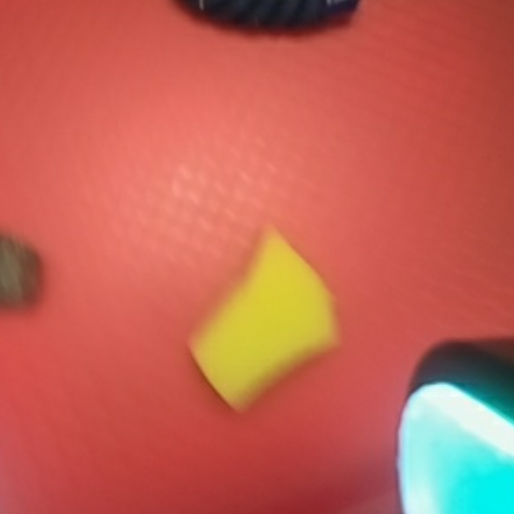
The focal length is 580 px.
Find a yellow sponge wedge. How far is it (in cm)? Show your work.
Pixel: (275, 320)
Edges: (208, 380), (315, 273)
Size in pixels = √((315 - 208)² + (380 - 273)²) = 151 px
Real size ≈ 5.7 cm
Distance from the camera = focal length · real size / size in pixels = 580 · 5.7 / 151 = 21.9 cm
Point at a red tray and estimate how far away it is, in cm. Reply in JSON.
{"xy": [474, 152], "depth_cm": 24.4}
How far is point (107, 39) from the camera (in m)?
0.25
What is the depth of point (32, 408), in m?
0.23
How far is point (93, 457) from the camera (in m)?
0.23
